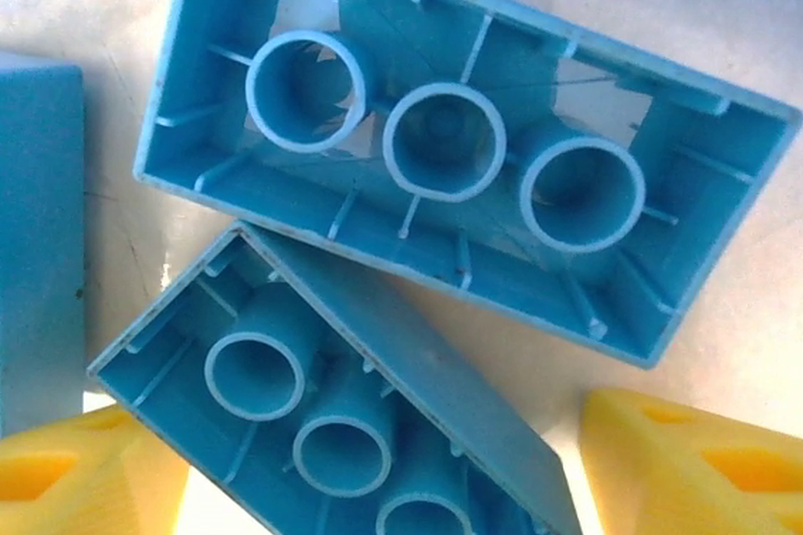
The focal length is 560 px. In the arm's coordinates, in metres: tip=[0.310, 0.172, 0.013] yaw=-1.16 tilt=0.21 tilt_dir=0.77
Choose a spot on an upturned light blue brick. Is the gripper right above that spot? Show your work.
Upturned light blue brick: at (339, 413)
Going straight down, the gripper lands at: (383, 419)
Offset right in the picture ≈ -0.004 m
Offset up in the picture ≈ 0.015 m
Picture right, in the arm's axes = (cos(yaw), sin(yaw)) = (cos(-1.16), sin(-1.16)) = (0.399, -0.917)
Picture up, in the arm's axes = (-sin(yaw), cos(yaw)) = (0.917, 0.399)
Move = offset right · picture right + offset up · picture up = -0.004 · (0.399, -0.917) + 0.015 · (0.917, 0.399) = (0.012, 0.010) m
Target = tip + move = (0.310, 0.172) + (0.012, 0.010) = (0.322, 0.182) m
Distance to move = √(0.012² + 0.010²) = 0.016 m
Lined up (within 0.02 m)? 0.016 < 0.02, so yes
